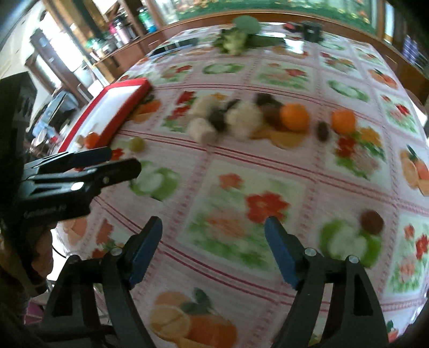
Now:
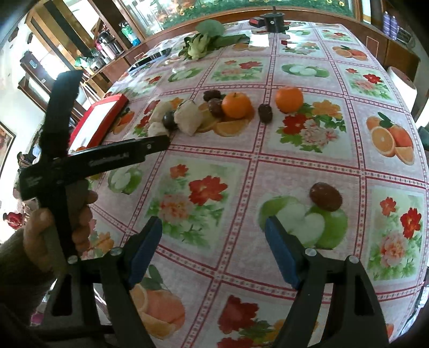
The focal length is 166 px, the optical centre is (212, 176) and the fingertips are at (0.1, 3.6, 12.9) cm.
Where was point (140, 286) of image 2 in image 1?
[181, 310]
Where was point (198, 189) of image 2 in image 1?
[255, 206]
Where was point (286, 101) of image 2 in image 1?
[342, 123]
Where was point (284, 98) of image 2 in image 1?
[341, 119]
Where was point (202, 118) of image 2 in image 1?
[257, 124]
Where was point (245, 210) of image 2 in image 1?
[306, 232]
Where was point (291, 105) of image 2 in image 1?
[346, 127]
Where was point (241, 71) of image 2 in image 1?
[287, 77]
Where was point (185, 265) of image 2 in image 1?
[241, 289]
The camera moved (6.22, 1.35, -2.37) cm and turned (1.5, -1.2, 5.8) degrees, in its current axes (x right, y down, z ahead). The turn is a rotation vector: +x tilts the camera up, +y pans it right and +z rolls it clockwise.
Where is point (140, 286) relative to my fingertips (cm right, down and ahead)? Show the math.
Same point in image 1: (181, 310)
Lens distortion: too large to triangulate
Depth by eye: about 13.6 cm
Right of the camera: about -7.7 cm
Down from the camera: about 11.8 cm
Offset = (right, down, depth) - fingertips = (-7.7, 11.8, 13.6) - (0.1, 3.6, 12.9) = (-7.8, 8.2, 0.7) cm
Is that point where the fingertips would close? no
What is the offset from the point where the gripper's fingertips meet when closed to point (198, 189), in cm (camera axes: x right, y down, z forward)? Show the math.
Same point in image 1: (255, 206)
Lens distortion: small
Corrected for the turn = (255, 206) rotated by (-1.5, 1.2, -5.8) degrees = (262, 206)
Shift in x = 262 - 198 = 64 px
Pixels from centre = 262 - 212 = 50 px
Depth = (focal length * move right - pixels from centre * move ahead) / shift = (166 * 6.22 - 50 * (-2.37)) / 64 = (1032.52 - (-118.5)) / 64 = 1151.02 / 64 = 18.0 cm
Right of the camera = (x - centre x) * depth / focal length = (198 - 212) * 18.0 / 166 = -1.5 cm
Down from the camera = (y - centre y) * depth / focal length = (189 - 176) * 18.0 / 166 = 1.4 cm
Offset = (right, down, depth) - fingertips = (-1.5, 1.4, 18.0) - (0.1, 3.6, 12.9) = (-1.6, -2.2, 5.1) cm
Is that point where the fingertips would close? no
